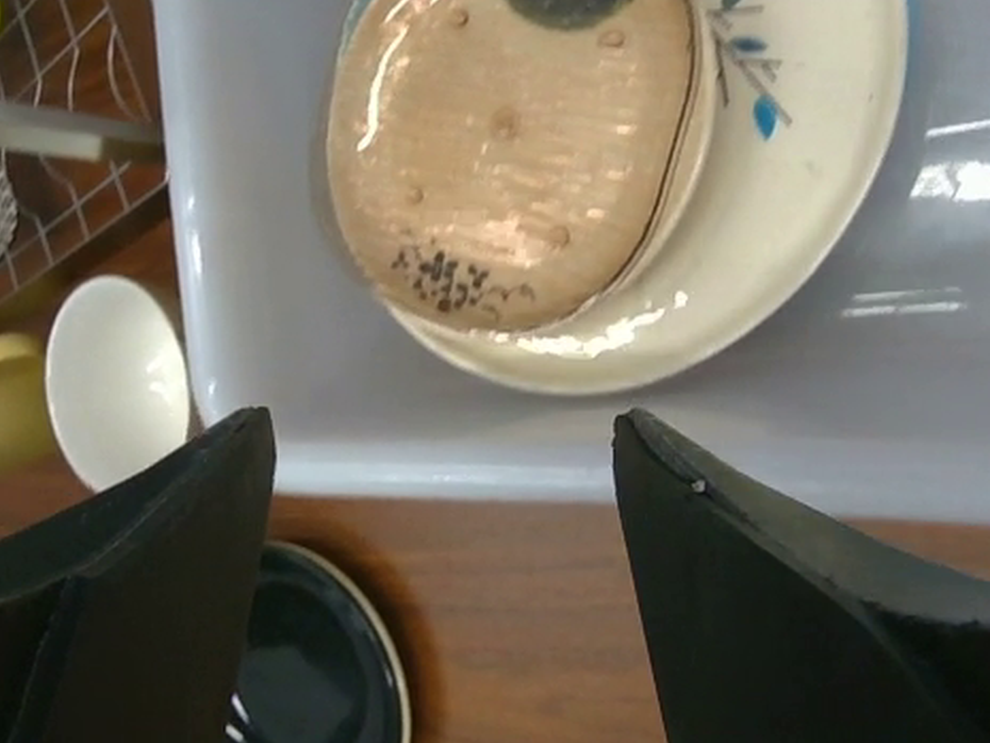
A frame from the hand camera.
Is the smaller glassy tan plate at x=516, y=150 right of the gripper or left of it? Right.
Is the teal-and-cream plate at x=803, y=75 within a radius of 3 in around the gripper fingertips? No.
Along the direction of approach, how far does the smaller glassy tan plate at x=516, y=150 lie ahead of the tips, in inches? 6.0 in.
